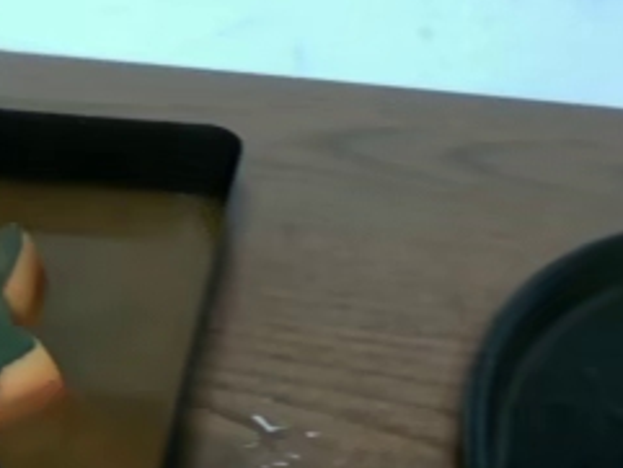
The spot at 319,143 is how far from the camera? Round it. 53 cm.
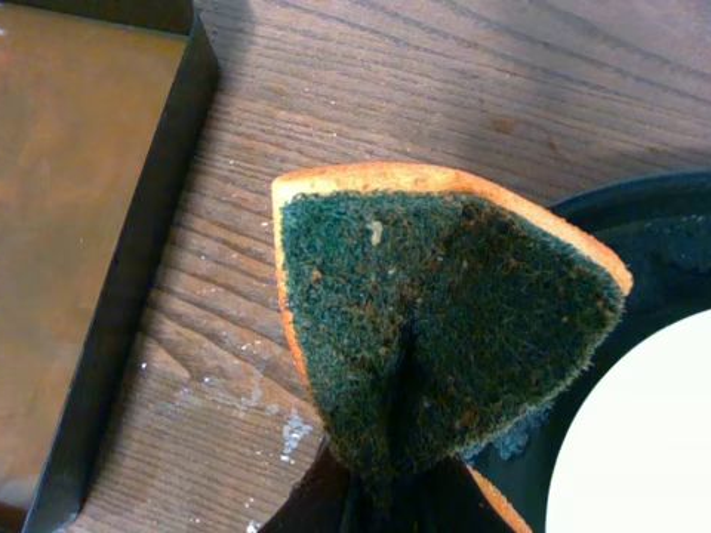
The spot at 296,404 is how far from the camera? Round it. 22 cm.
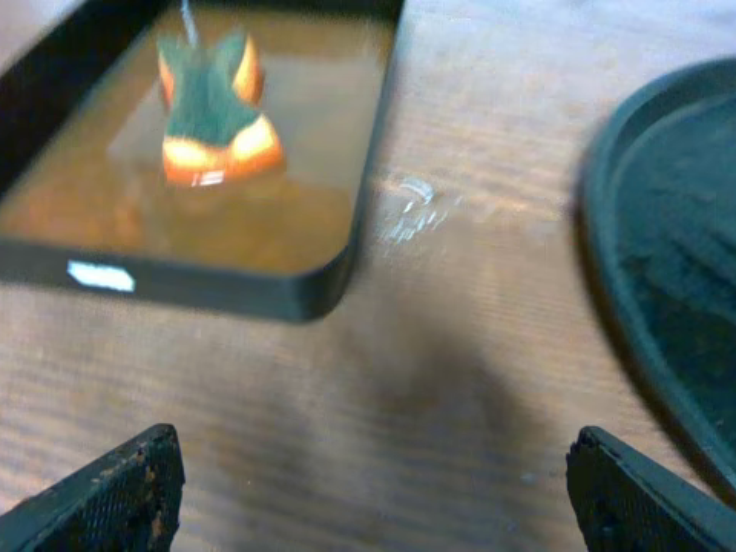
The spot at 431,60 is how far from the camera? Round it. 34 cm.
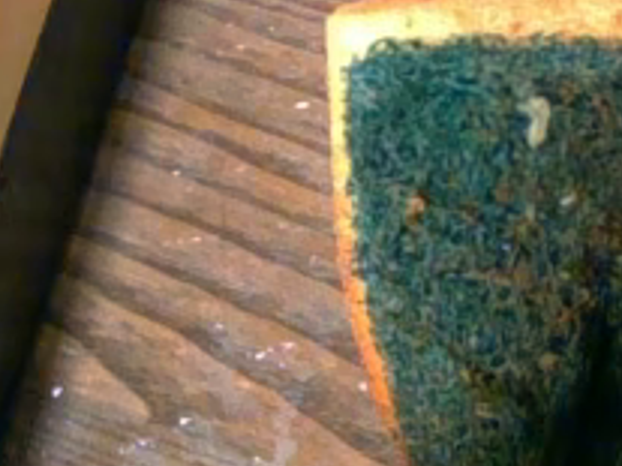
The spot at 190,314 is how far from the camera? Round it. 24 cm.
